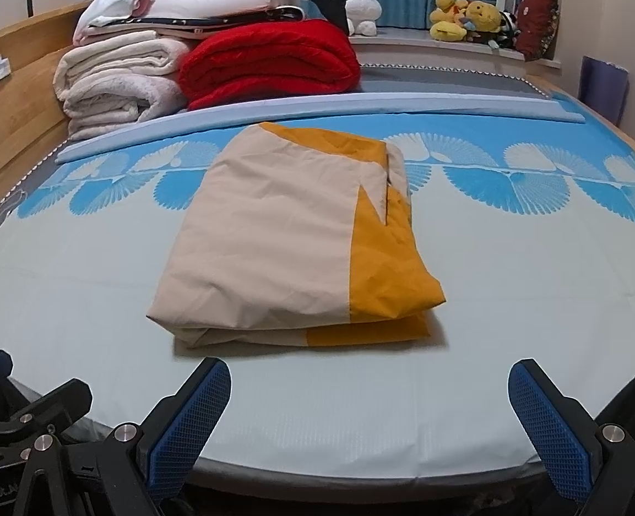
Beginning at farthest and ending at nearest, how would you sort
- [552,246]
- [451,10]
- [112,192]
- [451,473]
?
[451,10]
[112,192]
[552,246]
[451,473]

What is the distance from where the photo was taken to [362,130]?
30.15 inches

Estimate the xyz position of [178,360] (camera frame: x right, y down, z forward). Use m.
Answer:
(-0.156, 0.110, 0.342)

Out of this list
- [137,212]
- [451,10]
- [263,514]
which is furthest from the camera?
[451,10]

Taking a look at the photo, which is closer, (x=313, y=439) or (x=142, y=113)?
(x=313, y=439)

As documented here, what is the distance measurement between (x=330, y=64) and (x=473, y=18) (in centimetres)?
87.0

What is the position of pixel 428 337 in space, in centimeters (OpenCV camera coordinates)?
(11.4, 8.3, 33.4)

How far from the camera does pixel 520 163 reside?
2.003 ft

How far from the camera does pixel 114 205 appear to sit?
626 mm

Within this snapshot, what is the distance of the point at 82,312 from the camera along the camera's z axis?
40.8 centimetres

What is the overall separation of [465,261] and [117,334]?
460 millimetres

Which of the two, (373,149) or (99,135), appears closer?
(373,149)

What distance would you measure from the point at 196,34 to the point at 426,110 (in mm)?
810

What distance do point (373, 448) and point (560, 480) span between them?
223mm

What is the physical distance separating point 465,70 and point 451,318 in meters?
1.380

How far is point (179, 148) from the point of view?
0.809 meters

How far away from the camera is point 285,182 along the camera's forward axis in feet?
1.410

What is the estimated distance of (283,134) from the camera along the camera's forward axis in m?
0.503

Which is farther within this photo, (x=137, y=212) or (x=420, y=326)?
(x=137, y=212)

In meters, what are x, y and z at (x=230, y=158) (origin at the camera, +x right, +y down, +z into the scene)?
(-0.132, -0.146, 0.481)

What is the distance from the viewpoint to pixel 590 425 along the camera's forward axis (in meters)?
0.059

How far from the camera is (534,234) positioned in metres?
0.440

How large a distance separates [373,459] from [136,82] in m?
1.196
